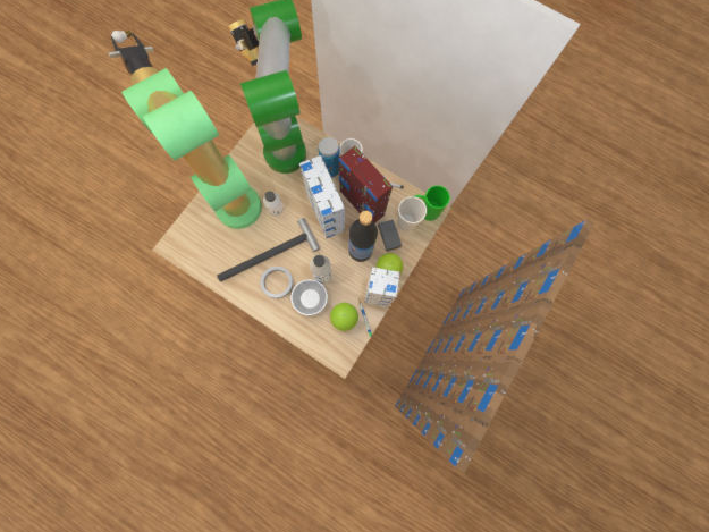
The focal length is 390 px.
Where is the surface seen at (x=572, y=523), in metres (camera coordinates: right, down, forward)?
(0.953, 1.127, 1.692)

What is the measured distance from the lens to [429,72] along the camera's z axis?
3.938ft

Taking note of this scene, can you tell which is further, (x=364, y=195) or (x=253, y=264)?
(x=253, y=264)

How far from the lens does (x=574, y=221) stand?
6.599ft

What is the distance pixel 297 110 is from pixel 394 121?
2.247 ft

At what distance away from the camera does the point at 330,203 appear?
1.03 metres

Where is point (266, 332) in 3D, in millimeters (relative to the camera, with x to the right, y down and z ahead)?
(-420, 318, 1841)

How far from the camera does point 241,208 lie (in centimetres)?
115.1

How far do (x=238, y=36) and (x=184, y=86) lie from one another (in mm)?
1082

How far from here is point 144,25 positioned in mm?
2210

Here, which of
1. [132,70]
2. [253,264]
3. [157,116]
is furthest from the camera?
[253,264]

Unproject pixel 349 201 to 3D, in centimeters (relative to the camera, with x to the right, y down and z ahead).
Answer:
(-1.4, -20.6, 123.8)

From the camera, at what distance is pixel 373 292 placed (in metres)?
0.97

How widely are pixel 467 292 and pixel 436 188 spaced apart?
2.416ft

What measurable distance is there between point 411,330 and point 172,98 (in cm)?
138.1

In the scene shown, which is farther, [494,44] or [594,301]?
[594,301]

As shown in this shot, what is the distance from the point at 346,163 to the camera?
103.9 centimetres

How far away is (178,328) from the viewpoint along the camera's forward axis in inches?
72.23

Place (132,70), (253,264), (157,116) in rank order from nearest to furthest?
(157,116) → (132,70) → (253,264)

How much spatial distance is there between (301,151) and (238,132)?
100.2 centimetres

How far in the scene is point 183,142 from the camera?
0.85 meters

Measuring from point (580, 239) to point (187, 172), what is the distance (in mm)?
1825

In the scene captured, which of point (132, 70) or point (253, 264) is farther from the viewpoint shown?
point (253, 264)
